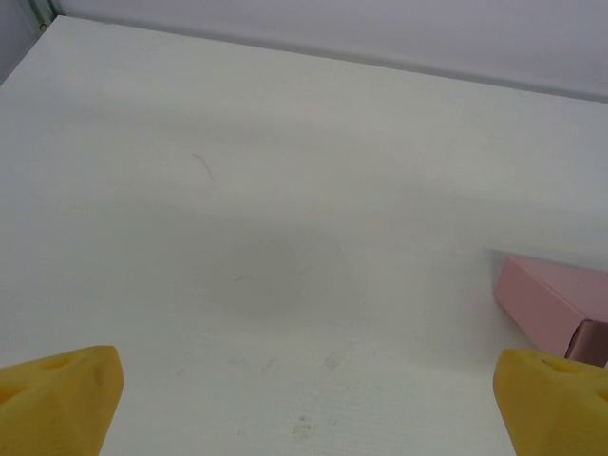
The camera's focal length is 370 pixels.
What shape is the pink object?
It is a block with flat sides and straight edges, like a box.

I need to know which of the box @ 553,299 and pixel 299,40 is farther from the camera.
pixel 299,40

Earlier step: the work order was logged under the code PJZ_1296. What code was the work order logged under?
The work order was logged under PJZ_1296.

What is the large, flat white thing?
A tabletop with scuff marks

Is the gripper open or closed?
Wide open

